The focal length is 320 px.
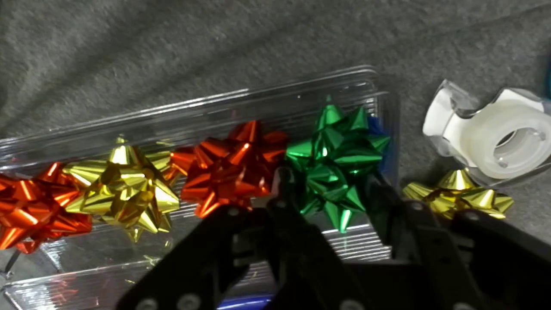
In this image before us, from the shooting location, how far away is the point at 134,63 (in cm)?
16.7

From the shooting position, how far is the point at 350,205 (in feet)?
0.505

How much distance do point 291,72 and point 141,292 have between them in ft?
0.423

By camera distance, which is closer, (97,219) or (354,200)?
(354,200)

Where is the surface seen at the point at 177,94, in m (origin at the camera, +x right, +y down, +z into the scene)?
(-0.055, -0.035, 0.176)

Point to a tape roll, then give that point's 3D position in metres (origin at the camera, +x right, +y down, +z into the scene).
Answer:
(508, 137), at (0.136, -0.011, 0.185)

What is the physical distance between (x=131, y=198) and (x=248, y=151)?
72 millimetres

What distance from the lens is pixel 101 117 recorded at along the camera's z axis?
182 mm

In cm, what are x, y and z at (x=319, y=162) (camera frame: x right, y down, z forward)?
(2.1, 0.3, 15.3)

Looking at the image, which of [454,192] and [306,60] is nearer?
[306,60]

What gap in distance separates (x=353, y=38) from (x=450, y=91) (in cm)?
6.5

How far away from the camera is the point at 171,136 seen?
18.6cm

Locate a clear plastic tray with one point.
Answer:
(193, 103)

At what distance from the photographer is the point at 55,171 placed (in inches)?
7.18

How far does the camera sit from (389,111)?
0.184 m

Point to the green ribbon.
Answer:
[339,146]

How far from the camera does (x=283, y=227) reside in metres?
0.105

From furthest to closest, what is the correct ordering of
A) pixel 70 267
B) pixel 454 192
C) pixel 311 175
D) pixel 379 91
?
pixel 70 267, pixel 454 192, pixel 379 91, pixel 311 175

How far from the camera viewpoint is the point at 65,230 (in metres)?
0.186
